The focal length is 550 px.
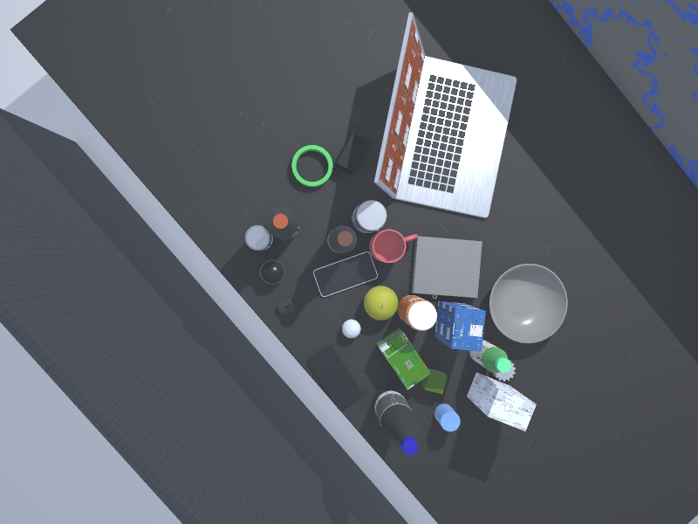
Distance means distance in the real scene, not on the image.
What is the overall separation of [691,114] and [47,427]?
2190 mm

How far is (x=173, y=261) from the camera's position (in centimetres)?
189.5

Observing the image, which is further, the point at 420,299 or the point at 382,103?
the point at 382,103

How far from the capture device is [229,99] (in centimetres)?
128.2

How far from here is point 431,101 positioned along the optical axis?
129.8 cm

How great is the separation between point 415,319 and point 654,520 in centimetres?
83.5

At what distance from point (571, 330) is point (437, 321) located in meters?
0.338

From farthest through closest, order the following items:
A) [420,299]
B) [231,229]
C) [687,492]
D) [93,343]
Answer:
[687,492] > [231,229] > [420,299] > [93,343]

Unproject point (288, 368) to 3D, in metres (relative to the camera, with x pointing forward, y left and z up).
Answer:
(2.017, 0.223, -0.390)

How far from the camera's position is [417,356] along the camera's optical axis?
1249mm

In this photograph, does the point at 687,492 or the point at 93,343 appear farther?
the point at 687,492

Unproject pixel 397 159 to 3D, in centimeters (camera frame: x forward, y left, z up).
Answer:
(122.6, -10.8, 22.9)

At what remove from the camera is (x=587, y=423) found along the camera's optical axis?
1.353 m

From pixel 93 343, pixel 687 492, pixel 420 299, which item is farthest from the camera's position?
pixel 687 492

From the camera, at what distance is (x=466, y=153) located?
130.7cm

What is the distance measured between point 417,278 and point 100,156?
1.309 meters

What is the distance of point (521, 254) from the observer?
52.48 inches

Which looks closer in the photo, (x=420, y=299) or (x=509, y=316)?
(x=420, y=299)

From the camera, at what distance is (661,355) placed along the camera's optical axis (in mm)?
1361

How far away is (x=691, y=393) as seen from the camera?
4.488 ft

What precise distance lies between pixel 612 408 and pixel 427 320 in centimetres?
56.7

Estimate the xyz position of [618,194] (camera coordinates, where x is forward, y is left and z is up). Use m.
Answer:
(1.344, -0.661, 0.166)

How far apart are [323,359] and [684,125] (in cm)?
98.5
